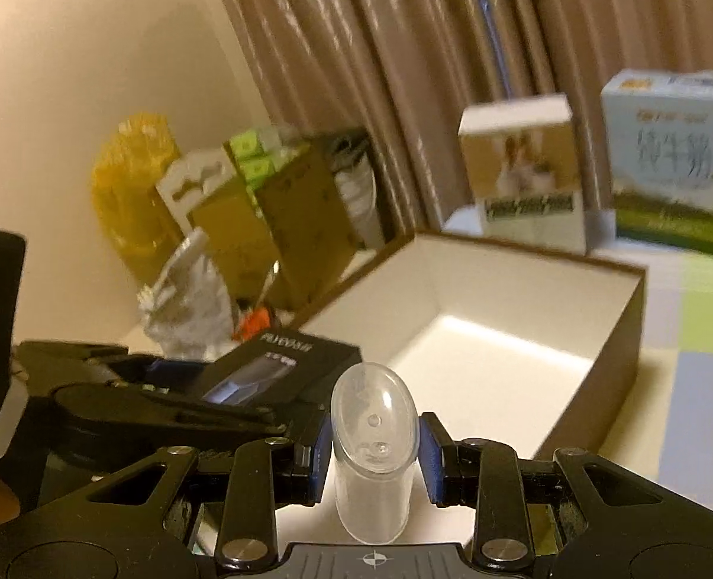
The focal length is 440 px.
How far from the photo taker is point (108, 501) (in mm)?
67

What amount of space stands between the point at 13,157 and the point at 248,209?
89.9cm

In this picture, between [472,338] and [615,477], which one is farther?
[472,338]

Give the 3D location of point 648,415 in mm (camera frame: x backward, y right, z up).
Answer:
(-301, 244, -102)

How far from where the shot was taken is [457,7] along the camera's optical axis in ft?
3.866

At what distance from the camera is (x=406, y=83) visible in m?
1.413

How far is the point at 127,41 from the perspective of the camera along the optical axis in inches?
53.20

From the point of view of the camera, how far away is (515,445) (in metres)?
0.332

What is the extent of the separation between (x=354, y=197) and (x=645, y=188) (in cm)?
111.6

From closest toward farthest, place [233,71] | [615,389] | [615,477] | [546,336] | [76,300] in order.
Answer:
1. [615,477]
2. [615,389]
3. [546,336]
4. [76,300]
5. [233,71]

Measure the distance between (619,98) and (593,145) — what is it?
93.6 cm

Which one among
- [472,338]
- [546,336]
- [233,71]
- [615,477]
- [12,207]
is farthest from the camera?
[233,71]

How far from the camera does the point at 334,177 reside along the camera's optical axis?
55.74 inches

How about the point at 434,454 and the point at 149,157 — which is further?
the point at 149,157

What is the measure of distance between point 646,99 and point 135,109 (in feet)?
5.360

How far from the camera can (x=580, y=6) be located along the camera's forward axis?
0.985 m

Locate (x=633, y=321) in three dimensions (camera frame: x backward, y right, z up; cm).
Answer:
(-26.9, 19.6, -2.0)

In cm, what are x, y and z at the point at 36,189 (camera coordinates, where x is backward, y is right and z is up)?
(-117.5, -107.0, 35.1)

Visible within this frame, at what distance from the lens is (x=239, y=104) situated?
1819 millimetres

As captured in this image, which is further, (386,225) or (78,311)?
(386,225)

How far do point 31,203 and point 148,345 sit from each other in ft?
2.124

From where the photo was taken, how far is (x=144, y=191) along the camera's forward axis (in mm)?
1274

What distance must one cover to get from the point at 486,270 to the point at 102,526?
40.0 centimetres
